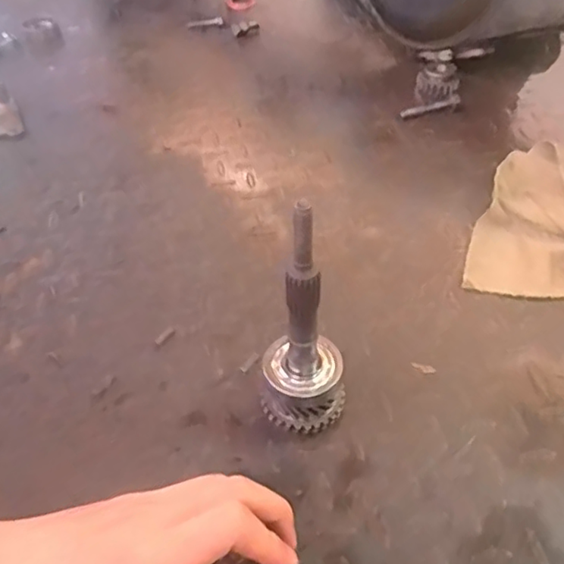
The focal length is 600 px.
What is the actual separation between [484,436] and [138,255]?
13.08 inches

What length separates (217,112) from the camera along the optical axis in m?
0.726

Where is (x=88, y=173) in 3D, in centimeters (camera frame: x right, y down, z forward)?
(-20.1, -11.2, 62.0)

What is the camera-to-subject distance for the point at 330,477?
1.240ft

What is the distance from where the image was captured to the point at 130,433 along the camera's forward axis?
1.320 ft

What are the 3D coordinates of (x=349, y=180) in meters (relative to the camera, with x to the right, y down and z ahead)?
(0.070, -0.105, 0.620)

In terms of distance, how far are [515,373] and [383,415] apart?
0.337 ft

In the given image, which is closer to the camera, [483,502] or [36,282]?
[483,502]

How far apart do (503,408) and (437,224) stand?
20.1 cm

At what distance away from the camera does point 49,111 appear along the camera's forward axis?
2.329 ft

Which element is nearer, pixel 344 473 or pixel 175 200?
pixel 344 473

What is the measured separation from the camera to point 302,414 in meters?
0.392

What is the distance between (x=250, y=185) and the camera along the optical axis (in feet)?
1.987

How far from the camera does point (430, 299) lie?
49.0cm

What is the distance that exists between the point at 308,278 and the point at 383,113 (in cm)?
44.9

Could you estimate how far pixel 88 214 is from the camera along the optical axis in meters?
0.585

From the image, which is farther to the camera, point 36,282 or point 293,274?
point 36,282

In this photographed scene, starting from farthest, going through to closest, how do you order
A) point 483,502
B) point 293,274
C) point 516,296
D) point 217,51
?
point 217,51
point 516,296
point 483,502
point 293,274

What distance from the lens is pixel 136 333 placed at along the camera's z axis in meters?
0.468

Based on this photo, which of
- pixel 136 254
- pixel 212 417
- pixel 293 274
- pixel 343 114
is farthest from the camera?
pixel 343 114

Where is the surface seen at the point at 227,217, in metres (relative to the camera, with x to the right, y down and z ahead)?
(-0.052, -0.062, 0.570)

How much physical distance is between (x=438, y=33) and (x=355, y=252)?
1.053 ft

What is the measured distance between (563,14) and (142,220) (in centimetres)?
46.7
